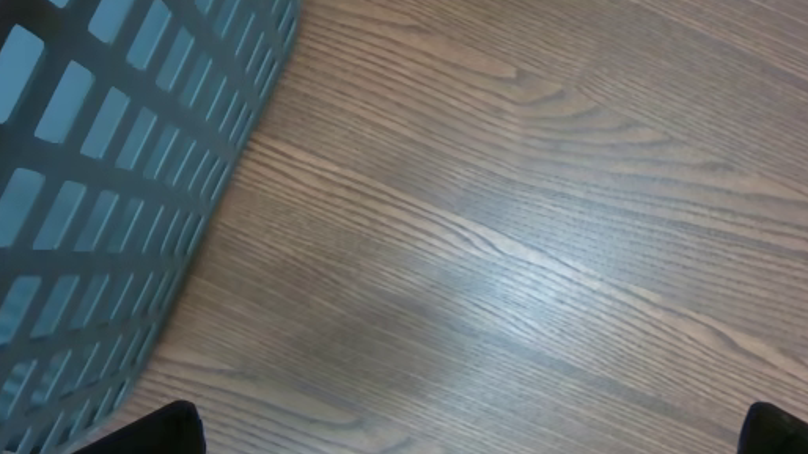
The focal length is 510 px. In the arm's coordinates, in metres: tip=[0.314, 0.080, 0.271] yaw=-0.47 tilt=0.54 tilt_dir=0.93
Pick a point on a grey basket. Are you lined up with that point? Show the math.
Grey basket: at (123, 58)
Going straight down, the gripper lands at: (422, 326)
Offset right in the image: about -0.111 m
Offset up in the image: about 0.106 m
Image right, in the arm's axes = (cos(yaw), sin(yaw)) = (cos(-0.47), sin(-0.47)) = (0.892, -0.453)
Image up, in the arm's axes = (-sin(yaw), cos(yaw)) = (0.453, 0.892)
Move = offset right * image right + offset up * image up = -0.111 * (0.892, -0.453) + 0.106 * (0.453, 0.892) = (-0.051, 0.145) m
New position = tip + move = (0.314, 0.080) + (-0.051, 0.145) = (0.263, 0.225) m
Length of the move = sqrt((-0.051)^2 + 0.145^2) = 0.154 m
Lined up (within 0.02 m)? 0.154 >= 0.02, so no
